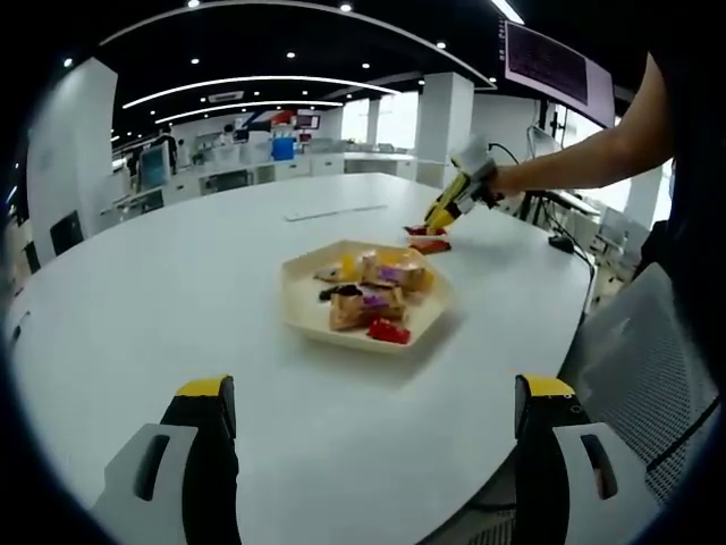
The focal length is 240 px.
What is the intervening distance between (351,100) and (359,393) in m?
7.203

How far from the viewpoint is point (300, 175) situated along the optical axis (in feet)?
7.500

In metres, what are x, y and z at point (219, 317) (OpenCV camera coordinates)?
(-0.187, 0.050, 0.246)

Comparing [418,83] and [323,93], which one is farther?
[323,93]

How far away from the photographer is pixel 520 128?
3.337m

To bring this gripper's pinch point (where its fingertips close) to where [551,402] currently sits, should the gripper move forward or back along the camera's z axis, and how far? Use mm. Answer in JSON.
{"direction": "back", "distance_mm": 58}

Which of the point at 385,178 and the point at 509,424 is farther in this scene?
the point at 385,178

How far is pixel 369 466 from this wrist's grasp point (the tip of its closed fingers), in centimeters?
8.5

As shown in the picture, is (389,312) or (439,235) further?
(439,235)

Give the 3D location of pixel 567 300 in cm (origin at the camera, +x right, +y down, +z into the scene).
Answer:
(35.2, 4.3, 32.6)

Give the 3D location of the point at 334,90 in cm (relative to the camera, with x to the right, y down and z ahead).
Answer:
(-105.5, -505.2, 501.7)

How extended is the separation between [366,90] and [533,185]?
21.328ft

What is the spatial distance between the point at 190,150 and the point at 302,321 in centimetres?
697.3

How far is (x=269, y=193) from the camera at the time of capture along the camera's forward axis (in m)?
0.798

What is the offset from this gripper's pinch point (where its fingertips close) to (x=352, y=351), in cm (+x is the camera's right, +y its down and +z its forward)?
(-1.8, 2.4, 10.5)

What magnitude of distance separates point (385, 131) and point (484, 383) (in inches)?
250.50

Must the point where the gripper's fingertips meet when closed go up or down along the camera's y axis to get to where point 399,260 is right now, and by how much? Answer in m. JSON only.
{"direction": "up", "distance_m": 0.073}

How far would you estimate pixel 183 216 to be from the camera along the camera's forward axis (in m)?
0.586

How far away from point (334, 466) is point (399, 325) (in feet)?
0.520

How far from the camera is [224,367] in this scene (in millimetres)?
189

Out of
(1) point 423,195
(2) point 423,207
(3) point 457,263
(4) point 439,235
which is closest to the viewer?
(3) point 457,263

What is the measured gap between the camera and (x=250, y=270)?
1.121ft

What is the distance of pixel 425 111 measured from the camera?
3.685 meters

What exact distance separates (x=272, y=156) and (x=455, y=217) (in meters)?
2.428

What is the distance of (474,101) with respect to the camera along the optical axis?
12.532 ft

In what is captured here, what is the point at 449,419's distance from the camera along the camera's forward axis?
0.167 meters

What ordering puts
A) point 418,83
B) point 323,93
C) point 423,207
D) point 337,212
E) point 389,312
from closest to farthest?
point 389,312 < point 337,212 < point 423,207 < point 418,83 < point 323,93
